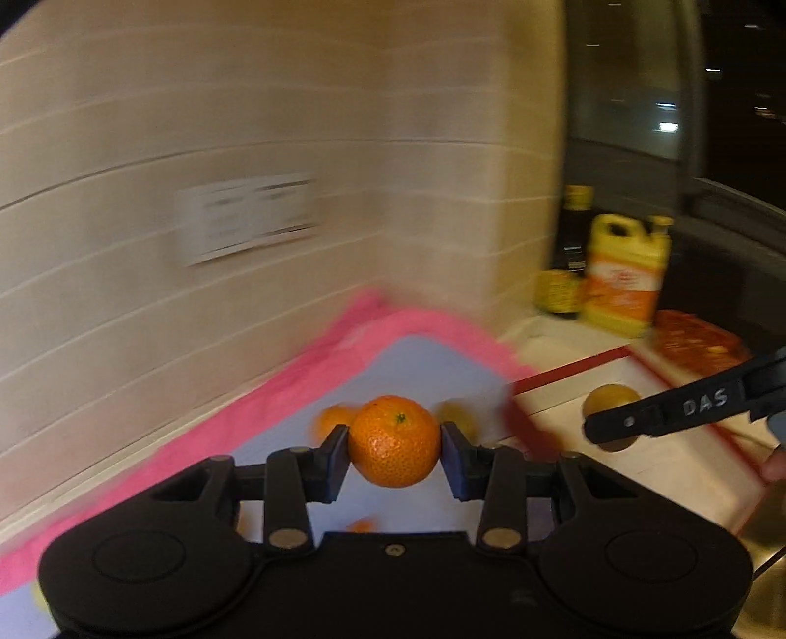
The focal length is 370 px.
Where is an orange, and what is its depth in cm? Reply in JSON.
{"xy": [394, 435], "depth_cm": 13.2}
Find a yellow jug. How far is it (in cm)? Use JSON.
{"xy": [629, 258], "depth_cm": 56.1}
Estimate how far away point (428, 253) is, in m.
0.551
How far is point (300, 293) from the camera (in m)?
0.506
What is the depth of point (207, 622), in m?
0.037
